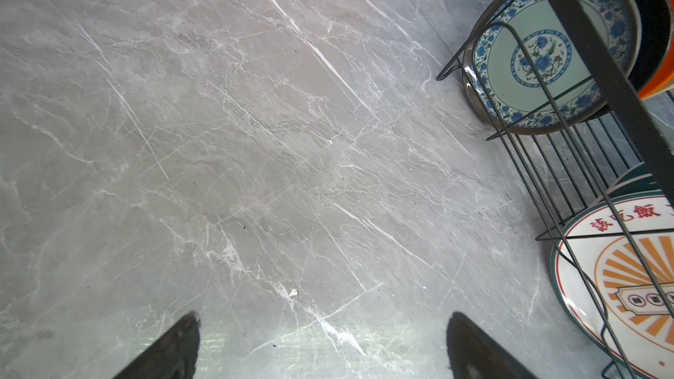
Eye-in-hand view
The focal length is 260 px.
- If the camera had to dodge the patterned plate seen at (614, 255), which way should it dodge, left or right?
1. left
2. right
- 1.
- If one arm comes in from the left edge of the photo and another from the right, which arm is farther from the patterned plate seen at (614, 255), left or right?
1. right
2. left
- 2.
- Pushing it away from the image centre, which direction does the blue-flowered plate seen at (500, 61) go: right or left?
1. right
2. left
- 1.
